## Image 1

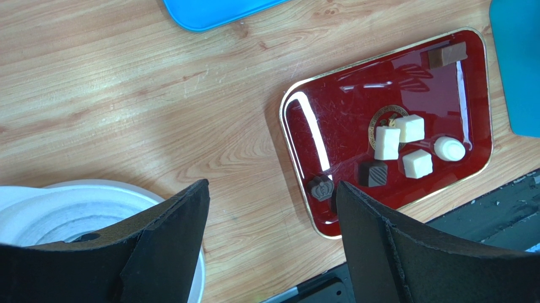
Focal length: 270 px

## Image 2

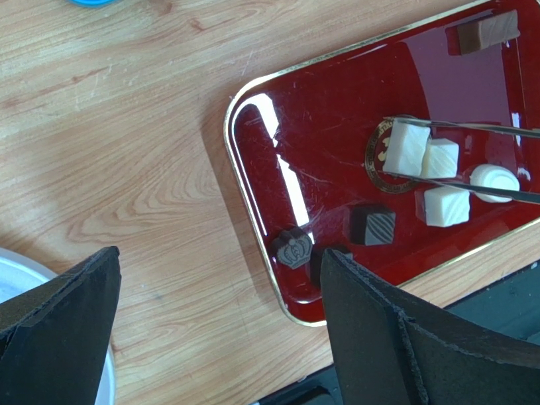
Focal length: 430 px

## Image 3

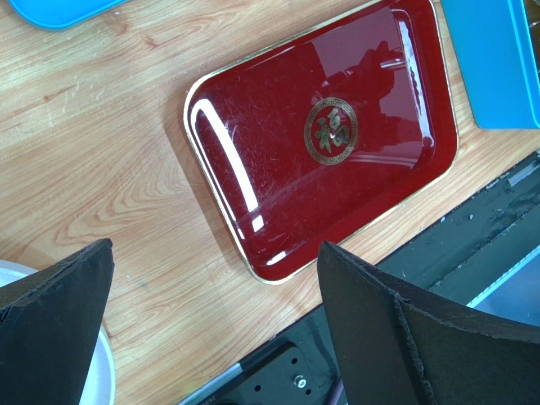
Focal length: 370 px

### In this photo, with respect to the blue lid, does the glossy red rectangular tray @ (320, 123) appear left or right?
right

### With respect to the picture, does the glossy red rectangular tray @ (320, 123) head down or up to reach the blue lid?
up

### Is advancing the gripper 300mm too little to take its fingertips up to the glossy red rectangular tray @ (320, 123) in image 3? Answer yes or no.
No

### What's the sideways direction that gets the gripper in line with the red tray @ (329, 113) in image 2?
right

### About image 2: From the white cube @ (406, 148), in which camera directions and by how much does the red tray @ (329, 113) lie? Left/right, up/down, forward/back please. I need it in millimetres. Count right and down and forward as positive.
[-53, -22, -5]

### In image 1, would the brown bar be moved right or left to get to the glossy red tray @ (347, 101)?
left

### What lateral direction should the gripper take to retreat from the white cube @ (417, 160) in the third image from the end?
left

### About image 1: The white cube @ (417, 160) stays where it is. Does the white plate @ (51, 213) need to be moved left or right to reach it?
right

